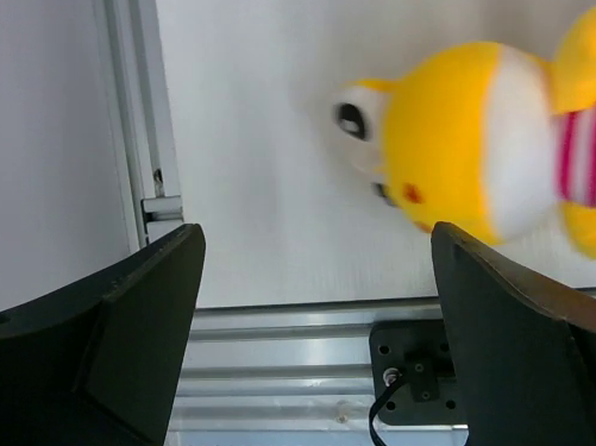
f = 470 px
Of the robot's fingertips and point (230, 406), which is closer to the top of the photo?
the robot's fingertips

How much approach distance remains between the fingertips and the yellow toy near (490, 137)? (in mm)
63

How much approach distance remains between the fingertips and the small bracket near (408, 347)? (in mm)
34

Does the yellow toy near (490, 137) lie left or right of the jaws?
right

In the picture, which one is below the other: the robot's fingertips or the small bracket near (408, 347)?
the small bracket near (408, 347)

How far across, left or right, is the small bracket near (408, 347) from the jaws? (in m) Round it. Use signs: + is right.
0.06

